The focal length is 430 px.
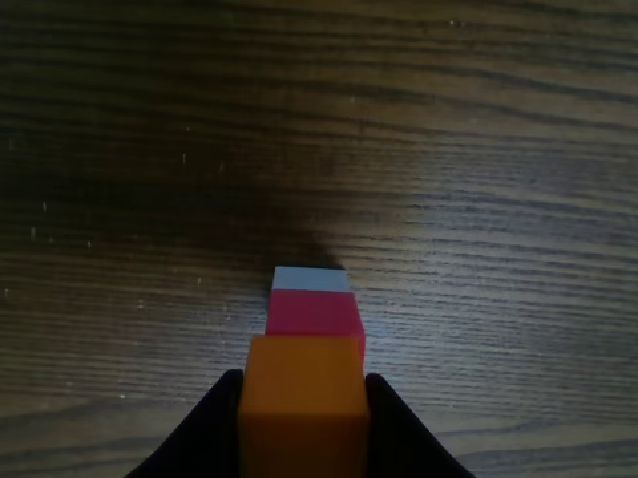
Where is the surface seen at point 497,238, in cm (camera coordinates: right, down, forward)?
(6.5, 0.0, 15.9)

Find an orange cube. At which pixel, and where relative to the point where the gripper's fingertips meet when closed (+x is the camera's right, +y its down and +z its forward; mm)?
(301, 418), offset (1, -2, -16)

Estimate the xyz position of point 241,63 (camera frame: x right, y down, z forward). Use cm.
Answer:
(-2.6, -5.8, 14.0)

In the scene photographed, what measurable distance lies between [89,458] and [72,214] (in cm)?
10.6

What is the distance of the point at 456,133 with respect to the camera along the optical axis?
0.149 m

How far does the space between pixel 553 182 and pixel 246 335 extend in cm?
12.5

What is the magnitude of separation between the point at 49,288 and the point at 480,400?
0.571 feet

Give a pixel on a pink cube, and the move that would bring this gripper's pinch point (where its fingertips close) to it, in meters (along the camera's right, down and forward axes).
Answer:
(315, 315), offset (0.003, -0.015, 0.021)

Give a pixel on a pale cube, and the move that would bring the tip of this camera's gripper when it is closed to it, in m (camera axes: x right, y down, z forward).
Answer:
(311,278), offset (0.002, -0.022, 0.052)

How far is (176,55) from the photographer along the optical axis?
0.139 metres

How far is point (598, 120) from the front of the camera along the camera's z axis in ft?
0.492

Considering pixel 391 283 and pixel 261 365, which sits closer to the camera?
pixel 261 365

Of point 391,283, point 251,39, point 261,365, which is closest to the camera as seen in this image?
point 261,365

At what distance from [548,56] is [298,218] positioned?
0.099m

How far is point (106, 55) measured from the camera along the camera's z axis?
0.138 m

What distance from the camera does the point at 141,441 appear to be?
175mm

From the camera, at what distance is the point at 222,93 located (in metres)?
0.142

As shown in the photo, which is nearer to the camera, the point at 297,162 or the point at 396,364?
the point at 297,162

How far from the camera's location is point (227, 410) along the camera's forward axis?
3.13 inches

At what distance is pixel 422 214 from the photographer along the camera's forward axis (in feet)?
0.510
